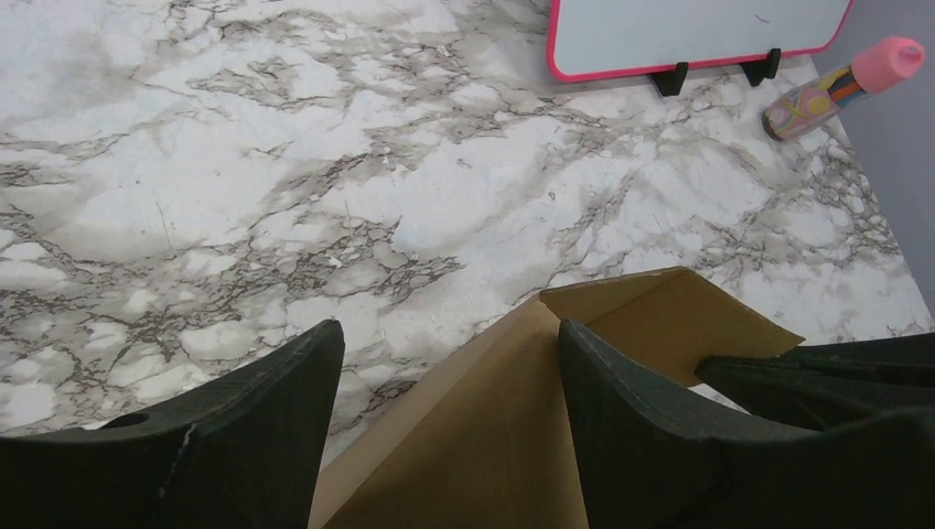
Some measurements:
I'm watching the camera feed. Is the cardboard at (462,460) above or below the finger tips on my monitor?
Below.
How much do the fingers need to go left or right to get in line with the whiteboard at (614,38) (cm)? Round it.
Right: 13 cm.
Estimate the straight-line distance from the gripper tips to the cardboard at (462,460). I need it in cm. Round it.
~4 cm.
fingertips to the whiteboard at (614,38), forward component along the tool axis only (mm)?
~334 mm.
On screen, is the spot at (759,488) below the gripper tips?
Yes.
